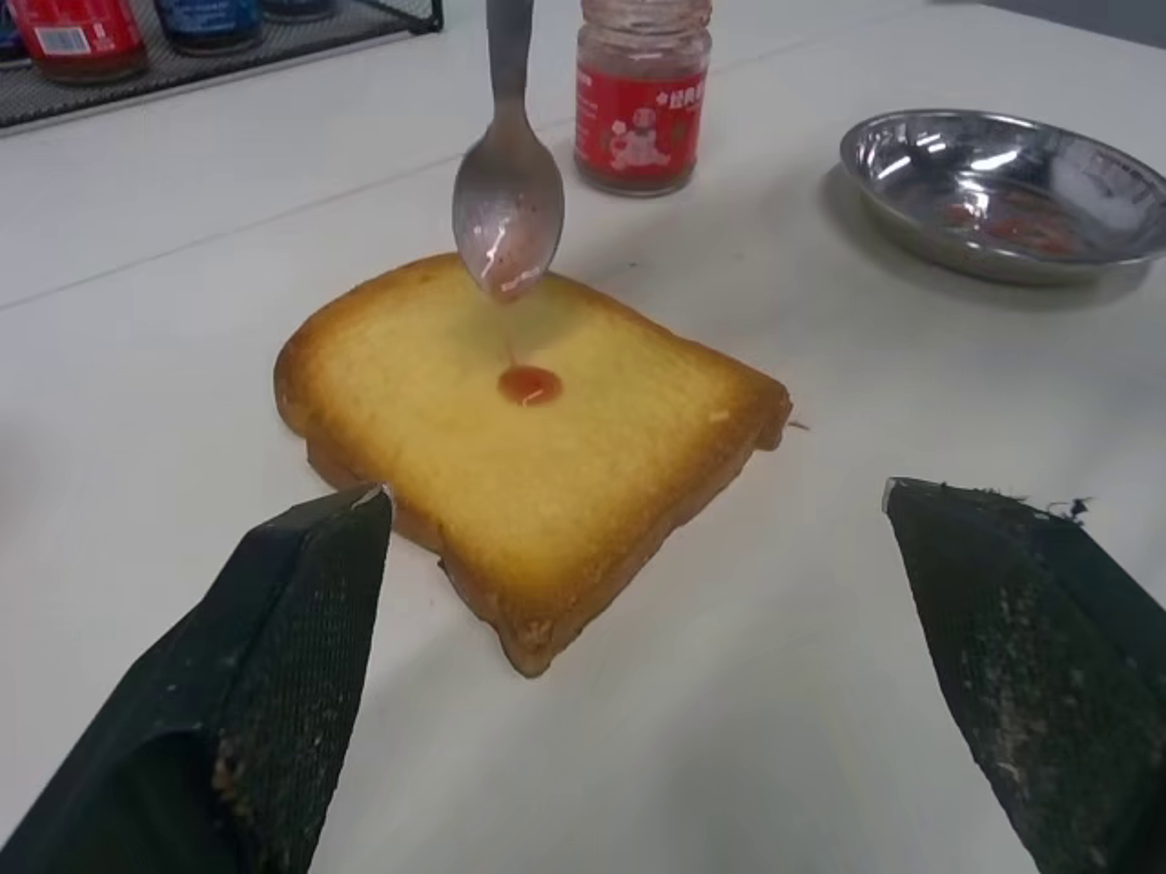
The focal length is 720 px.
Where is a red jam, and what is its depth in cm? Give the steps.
Pixel: (529, 386)
Edges: (498, 386), (562, 386)
Size in the image = 562 − 498 = 64 px
Real size ≈ 1.8 cm
Depth = focal length × real size / size in the image = 720 × 1.8 / 64 = 20.2 cm
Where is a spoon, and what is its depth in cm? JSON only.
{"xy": [505, 182], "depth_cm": 17.4}
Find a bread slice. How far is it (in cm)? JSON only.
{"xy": [529, 441], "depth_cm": 19.2}
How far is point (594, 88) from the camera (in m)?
0.298
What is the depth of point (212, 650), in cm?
6.1
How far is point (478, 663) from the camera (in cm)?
16.7
